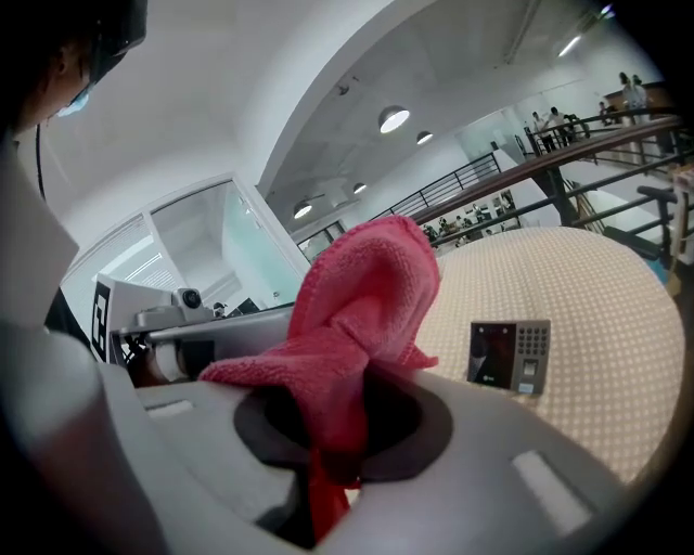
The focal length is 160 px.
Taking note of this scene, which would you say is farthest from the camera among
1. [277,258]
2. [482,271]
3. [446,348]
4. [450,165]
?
[450,165]

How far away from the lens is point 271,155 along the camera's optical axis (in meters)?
1.546

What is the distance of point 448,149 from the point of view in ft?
17.202

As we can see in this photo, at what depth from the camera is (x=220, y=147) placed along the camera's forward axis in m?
1.598

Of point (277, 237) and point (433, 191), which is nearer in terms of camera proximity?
point (277, 237)

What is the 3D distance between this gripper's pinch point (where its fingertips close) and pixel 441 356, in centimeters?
52.9

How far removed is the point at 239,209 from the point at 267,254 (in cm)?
72.0

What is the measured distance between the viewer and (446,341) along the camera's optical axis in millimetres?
501

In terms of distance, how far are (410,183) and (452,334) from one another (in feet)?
26.767

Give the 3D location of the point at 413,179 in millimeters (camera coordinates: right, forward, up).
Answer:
(3067, 6611, 4471)

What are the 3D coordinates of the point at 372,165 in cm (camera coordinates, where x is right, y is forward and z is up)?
(110.5, 632.3, 485.7)

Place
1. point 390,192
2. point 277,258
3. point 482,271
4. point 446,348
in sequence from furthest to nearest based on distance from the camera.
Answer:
point 390,192 → point 277,258 → point 482,271 → point 446,348

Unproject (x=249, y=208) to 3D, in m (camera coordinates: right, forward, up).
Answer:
(-1.250, 1.837, 0.868)

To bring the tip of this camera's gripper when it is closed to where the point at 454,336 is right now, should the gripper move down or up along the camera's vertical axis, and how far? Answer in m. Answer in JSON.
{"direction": "down", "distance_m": 0.158}

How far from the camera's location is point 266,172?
1798 millimetres

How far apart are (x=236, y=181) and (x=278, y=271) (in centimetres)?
136.6

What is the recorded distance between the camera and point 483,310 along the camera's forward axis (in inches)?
18.95

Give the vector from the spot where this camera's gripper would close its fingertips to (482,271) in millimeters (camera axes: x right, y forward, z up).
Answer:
(626, 521, 74)

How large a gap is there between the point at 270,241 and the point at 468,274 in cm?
208.7

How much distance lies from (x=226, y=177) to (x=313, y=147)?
376.4cm

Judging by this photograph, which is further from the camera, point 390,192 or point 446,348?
point 390,192

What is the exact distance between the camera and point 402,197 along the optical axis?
287.48 inches

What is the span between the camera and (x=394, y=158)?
5.898 m

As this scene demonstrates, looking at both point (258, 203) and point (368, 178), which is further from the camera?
point (368, 178)

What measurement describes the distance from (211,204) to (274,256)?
3.510 feet

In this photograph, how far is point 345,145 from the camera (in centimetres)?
494.9

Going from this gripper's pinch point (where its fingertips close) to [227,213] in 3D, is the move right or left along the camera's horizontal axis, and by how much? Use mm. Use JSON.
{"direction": "left", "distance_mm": 1534}
